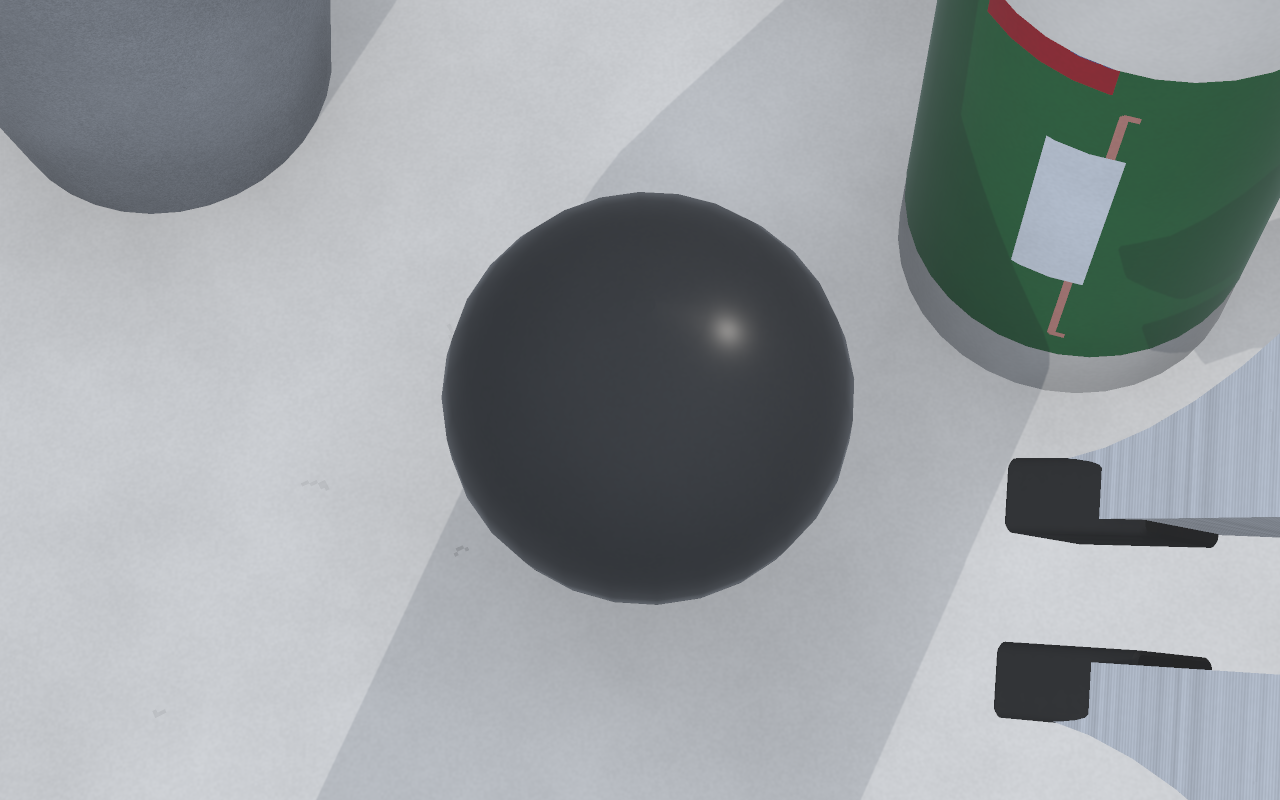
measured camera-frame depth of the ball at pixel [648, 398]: 0.314 m
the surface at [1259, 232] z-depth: 0.354 m
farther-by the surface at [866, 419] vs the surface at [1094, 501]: 0.131 m
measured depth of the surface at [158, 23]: 0.335 m
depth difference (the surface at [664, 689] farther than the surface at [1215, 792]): 0.131 m
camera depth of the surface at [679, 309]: 0.317 m
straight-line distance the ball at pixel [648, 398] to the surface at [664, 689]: 0.068 m
